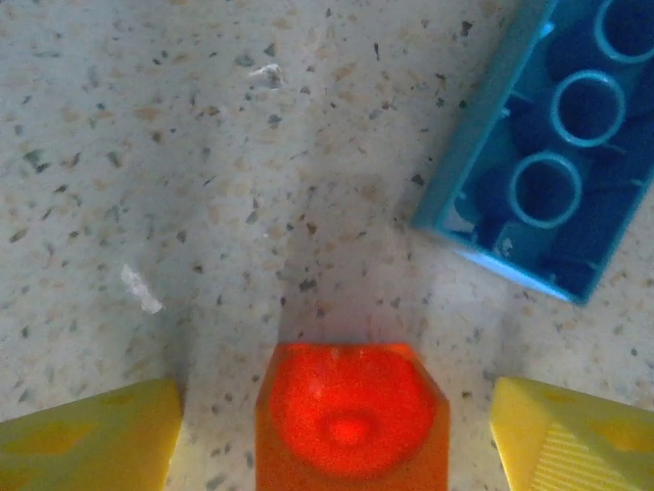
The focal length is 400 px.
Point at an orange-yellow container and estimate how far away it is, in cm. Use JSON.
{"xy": [353, 416], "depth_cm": 7.7}
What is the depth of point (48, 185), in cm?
8.9
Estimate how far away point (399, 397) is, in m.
0.076
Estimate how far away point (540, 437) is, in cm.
7.3
